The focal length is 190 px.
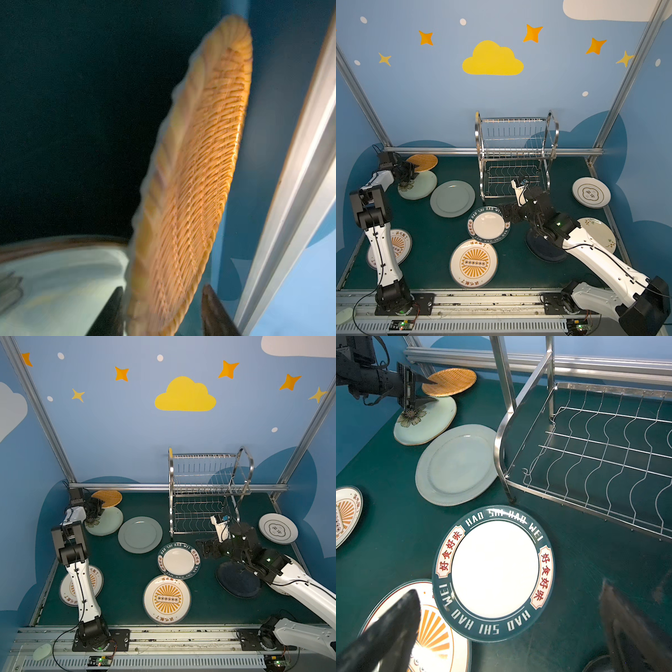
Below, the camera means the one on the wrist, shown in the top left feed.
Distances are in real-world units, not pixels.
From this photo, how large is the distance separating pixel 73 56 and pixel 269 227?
0.150 metres

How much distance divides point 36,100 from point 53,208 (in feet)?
0.126

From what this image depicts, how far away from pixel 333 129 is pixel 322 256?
155 millimetres

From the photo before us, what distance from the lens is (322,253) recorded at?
7.13 inches

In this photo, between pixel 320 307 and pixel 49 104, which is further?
pixel 320 307

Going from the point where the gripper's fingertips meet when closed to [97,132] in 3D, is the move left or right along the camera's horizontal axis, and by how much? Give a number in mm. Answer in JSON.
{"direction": "left", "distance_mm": 27}

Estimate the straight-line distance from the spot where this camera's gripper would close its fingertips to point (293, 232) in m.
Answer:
0.105

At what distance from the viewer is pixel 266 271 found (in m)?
0.171

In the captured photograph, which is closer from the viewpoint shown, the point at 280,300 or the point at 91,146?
the point at 91,146

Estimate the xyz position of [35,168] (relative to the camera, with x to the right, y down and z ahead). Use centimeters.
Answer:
(-4.7, 0.0, 6.6)

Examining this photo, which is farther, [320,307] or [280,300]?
[280,300]

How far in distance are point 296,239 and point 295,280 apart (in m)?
0.130

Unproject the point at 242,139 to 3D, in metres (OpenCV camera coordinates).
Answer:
(0.062, -0.021, 0.163)

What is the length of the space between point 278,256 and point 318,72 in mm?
132

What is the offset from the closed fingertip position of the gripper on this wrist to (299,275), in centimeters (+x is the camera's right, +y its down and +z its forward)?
(15.7, 5.7, 12.5)

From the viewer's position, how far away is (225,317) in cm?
6.4

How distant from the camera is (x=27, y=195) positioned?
0.217 ft

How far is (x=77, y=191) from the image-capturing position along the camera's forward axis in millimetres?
82

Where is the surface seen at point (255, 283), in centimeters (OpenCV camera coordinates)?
(9.0, 11.0, 18.5)

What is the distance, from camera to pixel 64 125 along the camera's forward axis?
0.071 metres

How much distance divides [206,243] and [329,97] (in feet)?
0.410

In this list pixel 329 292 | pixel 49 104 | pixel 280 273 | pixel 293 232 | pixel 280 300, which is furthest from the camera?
pixel 280 300

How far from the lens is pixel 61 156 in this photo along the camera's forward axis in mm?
72

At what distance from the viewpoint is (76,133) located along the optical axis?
0.075 meters

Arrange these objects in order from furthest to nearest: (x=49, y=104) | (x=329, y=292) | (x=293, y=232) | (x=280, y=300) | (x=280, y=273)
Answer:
(x=280, y=300) > (x=329, y=292) > (x=280, y=273) > (x=293, y=232) > (x=49, y=104)

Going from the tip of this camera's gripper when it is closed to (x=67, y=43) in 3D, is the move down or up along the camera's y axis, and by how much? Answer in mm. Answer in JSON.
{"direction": "up", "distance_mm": 98}

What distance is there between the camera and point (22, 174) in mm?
63
